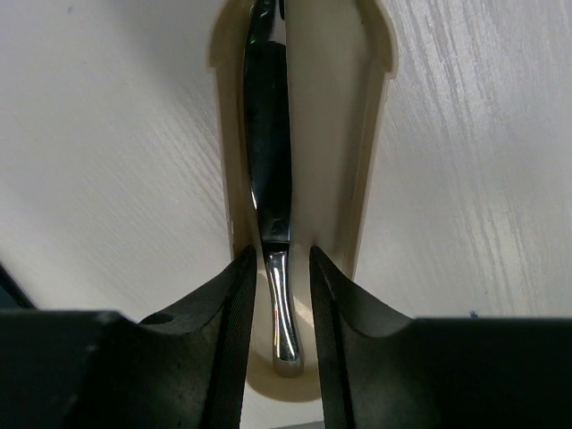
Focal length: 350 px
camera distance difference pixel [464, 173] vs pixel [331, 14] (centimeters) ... 2.5
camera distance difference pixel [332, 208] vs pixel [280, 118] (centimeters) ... 2.2
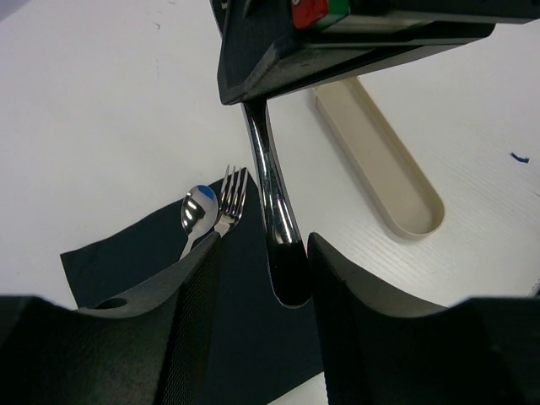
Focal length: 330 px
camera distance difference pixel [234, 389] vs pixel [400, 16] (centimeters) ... 20.7
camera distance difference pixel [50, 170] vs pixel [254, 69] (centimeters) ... 26.8
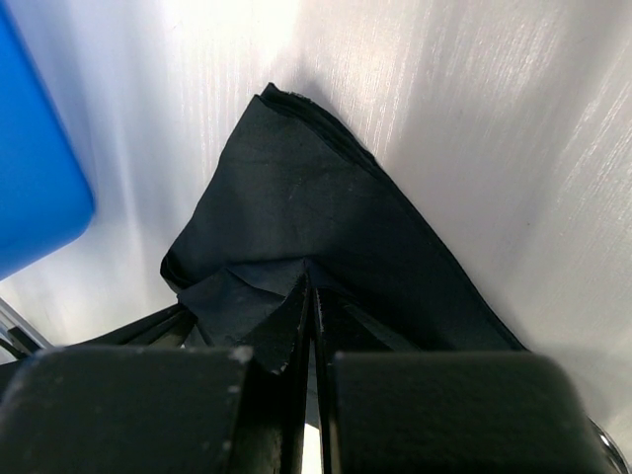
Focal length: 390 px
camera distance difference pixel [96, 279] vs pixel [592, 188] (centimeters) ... 18.4
